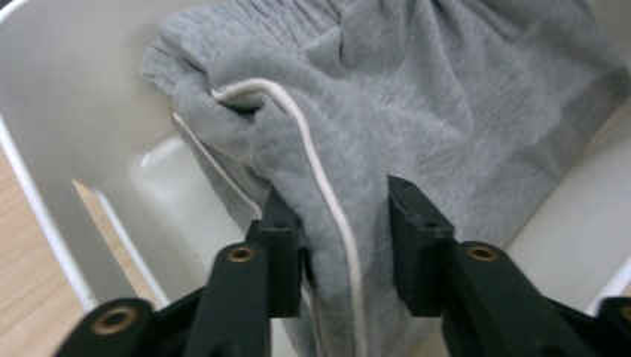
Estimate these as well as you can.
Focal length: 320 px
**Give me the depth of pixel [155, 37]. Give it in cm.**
16.7 centimeters

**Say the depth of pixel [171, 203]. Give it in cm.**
18.7 centimeters

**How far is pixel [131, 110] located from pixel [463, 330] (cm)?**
19.0 centimeters

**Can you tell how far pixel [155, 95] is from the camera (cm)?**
18.6 centimeters

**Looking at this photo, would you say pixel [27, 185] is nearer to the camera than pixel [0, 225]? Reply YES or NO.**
YES

